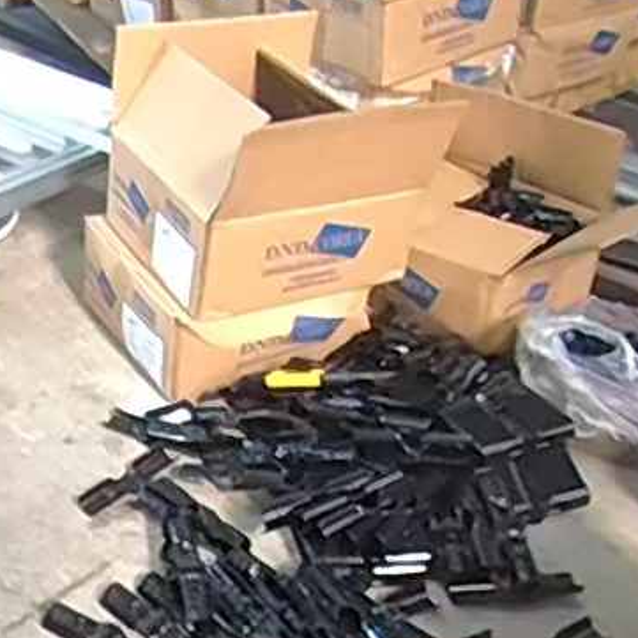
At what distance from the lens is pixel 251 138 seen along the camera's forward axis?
107.3 centimetres

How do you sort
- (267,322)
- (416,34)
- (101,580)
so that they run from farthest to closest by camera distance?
(416,34)
(267,322)
(101,580)

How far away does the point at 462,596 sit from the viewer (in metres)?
1.080

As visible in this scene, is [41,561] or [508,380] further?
[508,380]

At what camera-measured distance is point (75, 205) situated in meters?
1.706

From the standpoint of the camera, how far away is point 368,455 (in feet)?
3.845

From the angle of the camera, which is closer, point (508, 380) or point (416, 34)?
point (508, 380)

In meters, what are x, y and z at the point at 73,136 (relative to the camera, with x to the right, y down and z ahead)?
(-0.373, -0.277, 1.557)

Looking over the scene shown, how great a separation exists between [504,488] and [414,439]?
4.24 inches

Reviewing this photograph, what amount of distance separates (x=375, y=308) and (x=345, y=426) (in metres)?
0.308

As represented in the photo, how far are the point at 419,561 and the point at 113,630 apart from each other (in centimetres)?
31.2

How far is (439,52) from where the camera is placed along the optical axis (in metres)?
1.547

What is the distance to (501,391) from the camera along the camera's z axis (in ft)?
4.225

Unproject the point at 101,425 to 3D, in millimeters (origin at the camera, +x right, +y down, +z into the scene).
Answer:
(-261, 127, 1249)

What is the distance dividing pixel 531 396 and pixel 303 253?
0.317 m

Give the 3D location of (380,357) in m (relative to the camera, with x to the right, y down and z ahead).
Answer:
(0.078, 0.049, 1.372)

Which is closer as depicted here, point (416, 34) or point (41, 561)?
point (41, 561)

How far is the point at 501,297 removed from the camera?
1399 mm

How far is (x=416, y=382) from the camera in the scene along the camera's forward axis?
1.252m

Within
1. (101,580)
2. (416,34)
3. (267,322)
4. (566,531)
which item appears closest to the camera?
(101,580)

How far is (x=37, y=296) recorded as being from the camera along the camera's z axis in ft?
4.824

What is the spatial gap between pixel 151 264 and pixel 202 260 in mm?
114

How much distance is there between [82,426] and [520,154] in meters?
0.753
